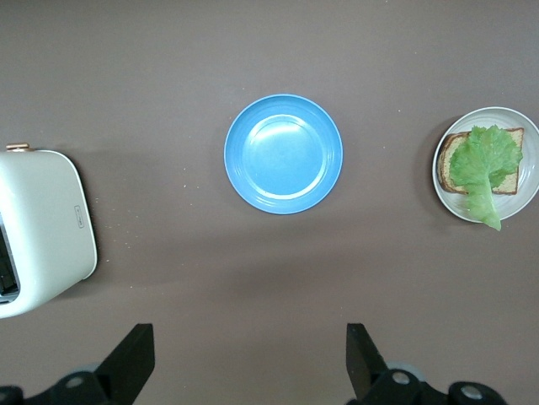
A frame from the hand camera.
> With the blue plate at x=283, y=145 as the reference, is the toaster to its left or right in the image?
left
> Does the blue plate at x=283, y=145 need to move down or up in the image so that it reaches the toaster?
down
